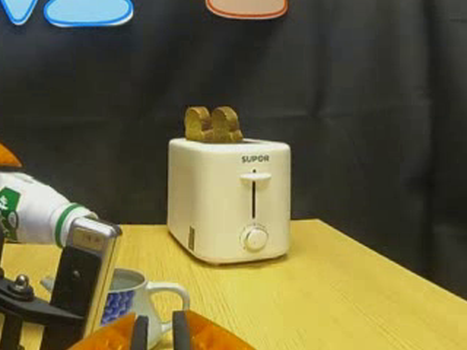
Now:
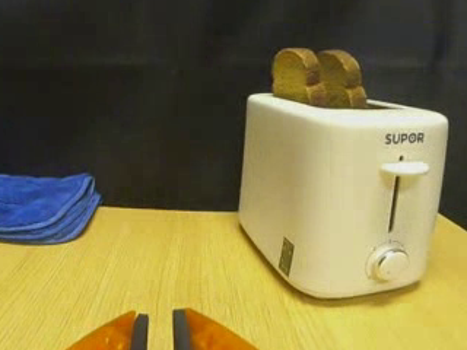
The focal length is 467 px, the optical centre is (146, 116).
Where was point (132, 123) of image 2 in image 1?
[90, 161]
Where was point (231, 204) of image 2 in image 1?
[161, 213]
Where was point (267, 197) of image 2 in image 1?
[182, 204]
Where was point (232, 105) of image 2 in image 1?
[160, 147]
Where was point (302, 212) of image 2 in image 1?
[199, 209]
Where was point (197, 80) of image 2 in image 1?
[136, 131]
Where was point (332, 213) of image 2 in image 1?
[213, 207]
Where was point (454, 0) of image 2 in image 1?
[329, 62]
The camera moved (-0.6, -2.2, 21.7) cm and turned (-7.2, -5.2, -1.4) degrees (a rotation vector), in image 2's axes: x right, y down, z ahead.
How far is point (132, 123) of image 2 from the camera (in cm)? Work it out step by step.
Match in image 1: (90, 161)
Lens distortion: too large to triangulate
Estimated depth ~ 52.8 cm
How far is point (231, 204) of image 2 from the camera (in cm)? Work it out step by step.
Match in image 1: (161, 213)
Lens distortion: too large to triangulate
Estimated depth ~ 53.5 cm
